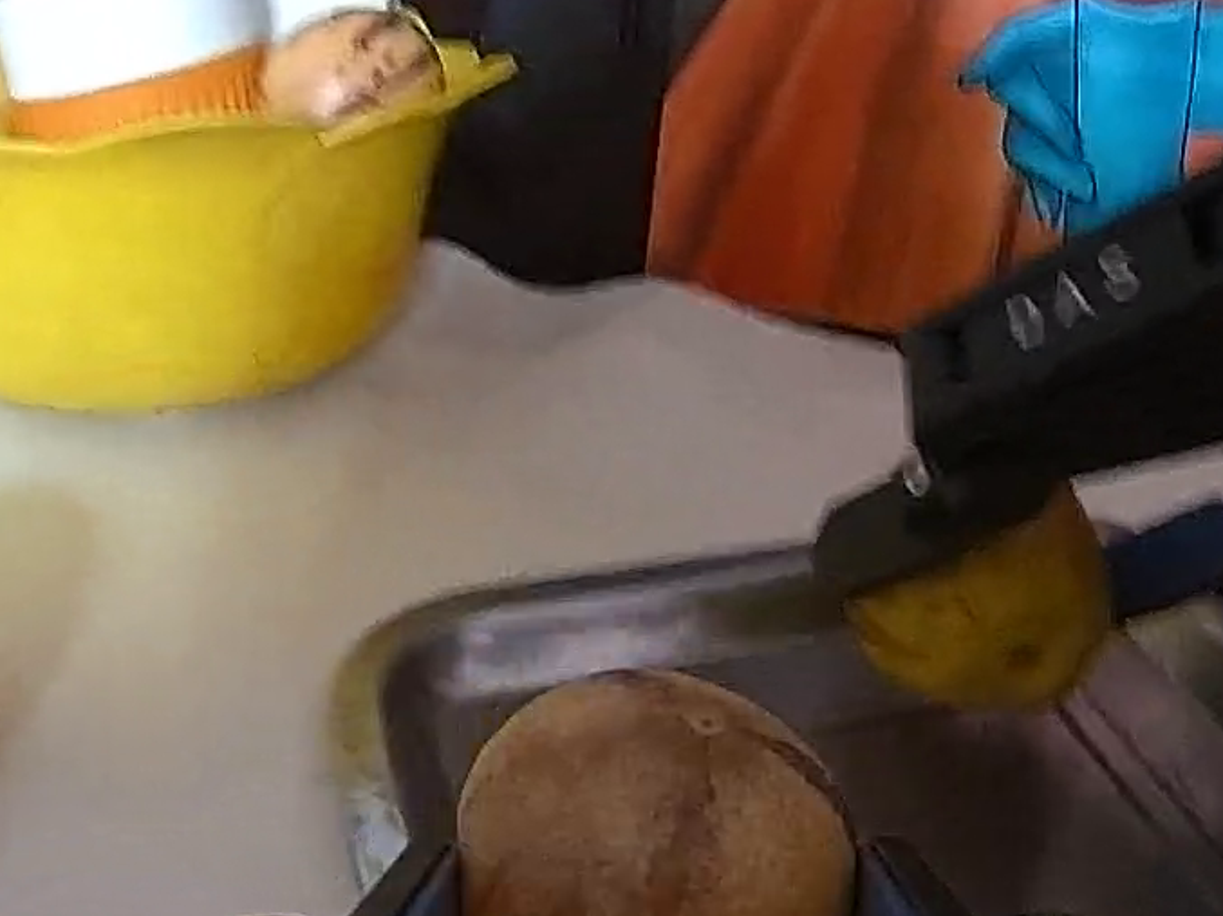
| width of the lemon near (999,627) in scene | 44 mm |
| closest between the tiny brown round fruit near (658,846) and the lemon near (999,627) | the tiny brown round fruit |
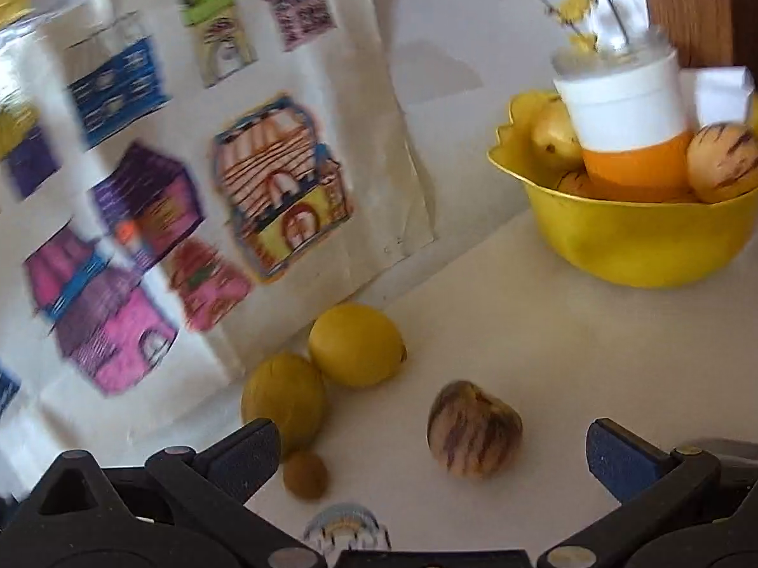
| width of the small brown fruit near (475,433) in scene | 50 mm |
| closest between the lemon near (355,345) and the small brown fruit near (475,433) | the small brown fruit |
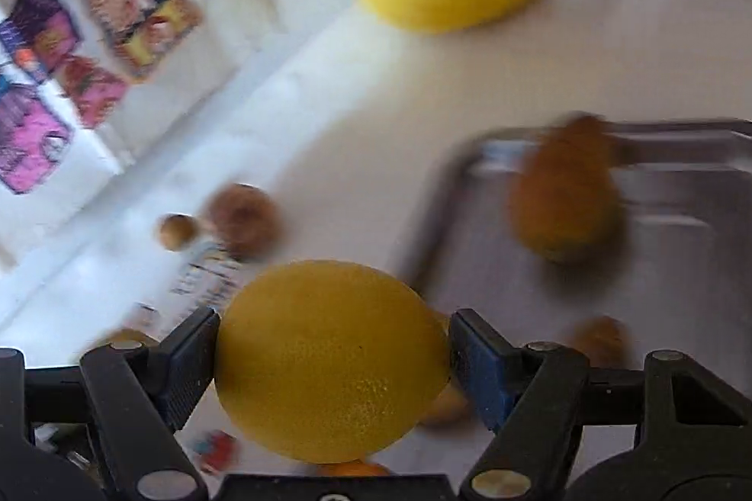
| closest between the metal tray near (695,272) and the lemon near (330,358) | the lemon |
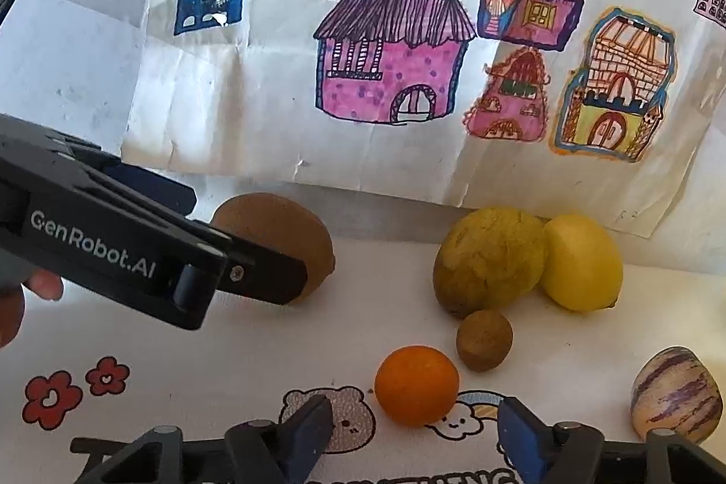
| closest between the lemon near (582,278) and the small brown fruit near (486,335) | the small brown fruit |
